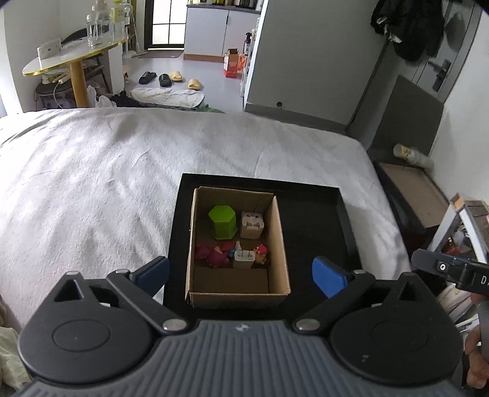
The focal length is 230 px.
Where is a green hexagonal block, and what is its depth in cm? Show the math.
Pixel: (222, 221)
Endpoints: (220, 205), (224, 240)
Size in the image = √((224 − 220)² + (240 − 205)²) = 35 px
True size ≈ 7.2 cm
Depth = focal length × true size ÷ size in the image = 230 × 7.2 ÷ 35 = 47.3 cm
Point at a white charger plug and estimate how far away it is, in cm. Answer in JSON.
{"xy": [244, 259], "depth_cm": 41.2}
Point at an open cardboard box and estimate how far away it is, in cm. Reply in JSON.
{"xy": [280, 232], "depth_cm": 40.1}
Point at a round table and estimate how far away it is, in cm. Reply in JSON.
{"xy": [73, 61], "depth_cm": 57.3}
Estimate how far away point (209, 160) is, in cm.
65.1
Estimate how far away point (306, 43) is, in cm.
131.6
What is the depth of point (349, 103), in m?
1.695
